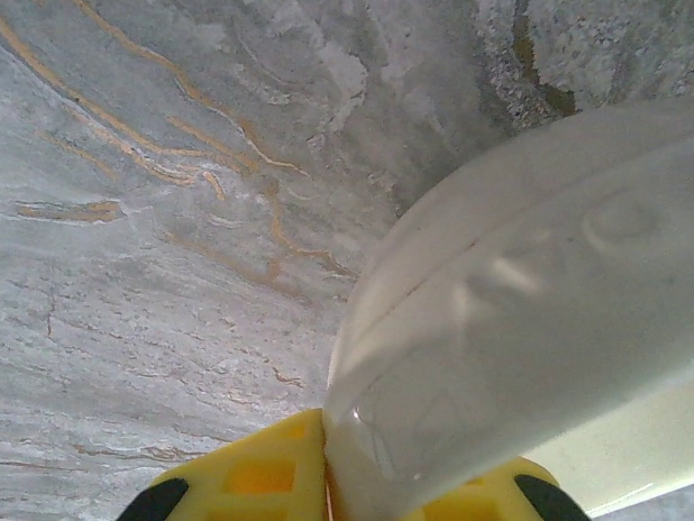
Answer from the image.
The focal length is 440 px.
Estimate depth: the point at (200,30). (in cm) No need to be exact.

Approx. 9 cm

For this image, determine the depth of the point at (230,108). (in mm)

Approx. 96 mm

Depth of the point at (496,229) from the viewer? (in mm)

Approx. 70 mm

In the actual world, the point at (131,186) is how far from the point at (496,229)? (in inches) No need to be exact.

Approx. 3 in

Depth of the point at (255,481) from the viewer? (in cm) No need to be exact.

Approx. 7 cm

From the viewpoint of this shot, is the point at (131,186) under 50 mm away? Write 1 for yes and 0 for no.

0

